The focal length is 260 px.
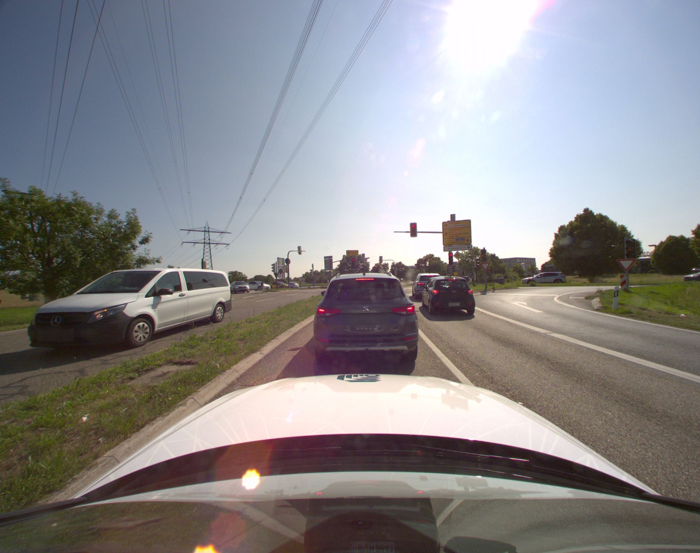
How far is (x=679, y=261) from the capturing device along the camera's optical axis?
6728cm

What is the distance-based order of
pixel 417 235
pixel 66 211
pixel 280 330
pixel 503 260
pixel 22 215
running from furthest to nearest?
pixel 503 260, pixel 417 235, pixel 66 211, pixel 22 215, pixel 280 330

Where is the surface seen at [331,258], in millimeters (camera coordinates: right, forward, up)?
(-4653, 52448, 3225)

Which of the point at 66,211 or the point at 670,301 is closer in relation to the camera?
the point at 66,211

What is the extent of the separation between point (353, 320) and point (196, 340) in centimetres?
370

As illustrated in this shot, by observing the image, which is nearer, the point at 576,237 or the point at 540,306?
the point at 540,306

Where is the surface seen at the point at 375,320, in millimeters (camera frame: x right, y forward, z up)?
(320, 4049, -694)

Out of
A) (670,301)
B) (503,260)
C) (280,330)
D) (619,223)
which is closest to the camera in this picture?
(280,330)

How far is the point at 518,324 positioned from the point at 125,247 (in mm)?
18168

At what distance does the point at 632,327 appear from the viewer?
712 cm

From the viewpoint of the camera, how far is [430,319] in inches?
355

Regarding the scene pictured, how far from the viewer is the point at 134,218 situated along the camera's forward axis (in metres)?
14.0

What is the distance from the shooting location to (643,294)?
14986 millimetres

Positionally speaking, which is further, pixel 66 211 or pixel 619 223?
pixel 619 223

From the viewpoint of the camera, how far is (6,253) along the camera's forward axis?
1058 centimetres

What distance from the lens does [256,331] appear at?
255 inches

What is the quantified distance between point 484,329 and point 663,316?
7.08 meters

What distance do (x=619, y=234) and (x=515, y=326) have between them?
40706 mm

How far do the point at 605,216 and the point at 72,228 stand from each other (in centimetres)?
5395

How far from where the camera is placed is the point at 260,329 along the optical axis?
669 cm

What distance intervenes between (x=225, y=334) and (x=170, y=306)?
207 cm

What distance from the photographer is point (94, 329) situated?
18.6 feet

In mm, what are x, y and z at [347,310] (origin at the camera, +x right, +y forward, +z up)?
(-121, 4078, -543)
